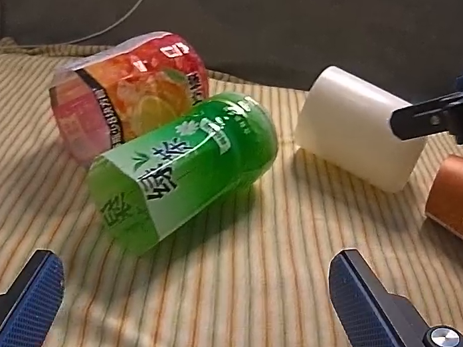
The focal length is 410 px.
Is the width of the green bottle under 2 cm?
no
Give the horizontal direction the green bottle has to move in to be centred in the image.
right
